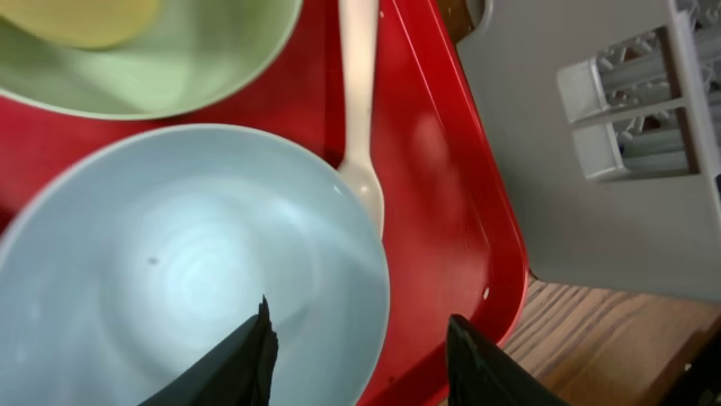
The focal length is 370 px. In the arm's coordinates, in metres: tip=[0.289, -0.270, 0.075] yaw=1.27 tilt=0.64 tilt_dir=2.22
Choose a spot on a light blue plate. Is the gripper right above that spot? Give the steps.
Light blue plate: pixel (204, 219)
Where the gripper would land: (288, 284)
Offset right in the image ~ -0.037 m
Offset up in the image ~ 0.031 m
Image right, in the arm's axes = (cos(yaw), sin(yaw)) = (cos(1.27), sin(1.27)) = (0.296, 0.955)
Image up, in the arm's axes = (-sin(yaw), cos(yaw)) = (-0.955, 0.296)
Move = offset right * image right + offset up * image up = -0.037 * (0.296, 0.955) + 0.031 * (-0.955, 0.296) = (-0.041, -0.026) m
Goal = tip + move = (0.289, -0.270) + (-0.041, -0.026) = (0.248, -0.296) m
Length of the move = sqrt((-0.041)**2 + (-0.026)**2) = 0.049 m
Lined up (within 0.02 m)? 0.049 >= 0.02, so no
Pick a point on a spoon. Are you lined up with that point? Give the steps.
Spoon: pixel (358, 58)
Where the gripper would land: (288, 284)
Offset right in the image ~ 0.029 m
Offset up in the image ~ 0.109 m
Image right, in the arm's axes = (cos(yaw), sin(yaw)) = (cos(1.27), sin(1.27)) = (0.296, 0.955)
Image up, in the arm's axes = (-sin(yaw), cos(yaw)) = (-0.955, 0.296)
Move = offset right * image right + offset up * image up = 0.029 * (0.296, 0.955) + 0.109 * (-0.955, 0.296) = (-0.096, 0.060) m
Goal = tip + move = (0.289, -0.270) + (-0.096, 0.060) = (0.193, -0.210) m
Length of the move = sqrt((-0.096)**2 + 0.060**2) = 0.113 m
Lined up (within 0.02 m)? 0.113 >= 0.02, so no
